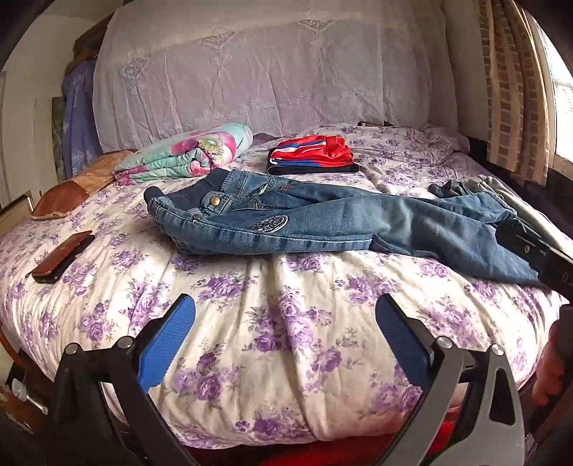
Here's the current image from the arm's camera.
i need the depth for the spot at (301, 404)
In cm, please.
11.5 cm

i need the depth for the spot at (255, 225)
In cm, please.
26.5 cm

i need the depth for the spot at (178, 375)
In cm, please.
13.1 cm

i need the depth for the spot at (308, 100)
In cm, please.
80.2 cm

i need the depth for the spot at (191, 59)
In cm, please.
69.4 cm

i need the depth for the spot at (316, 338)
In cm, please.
15.3 cm

